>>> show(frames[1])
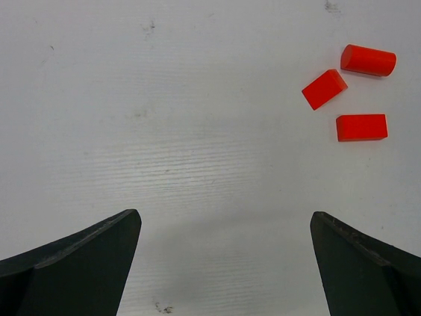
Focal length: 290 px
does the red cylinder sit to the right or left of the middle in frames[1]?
right
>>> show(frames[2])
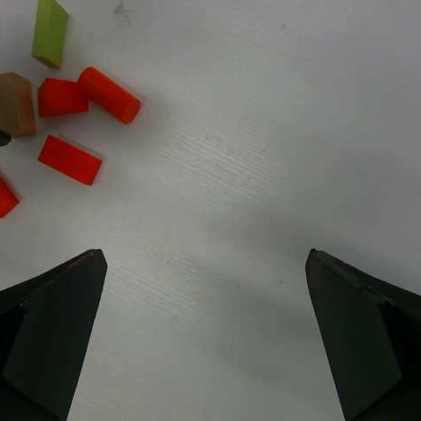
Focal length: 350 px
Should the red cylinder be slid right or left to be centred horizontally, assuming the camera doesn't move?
right
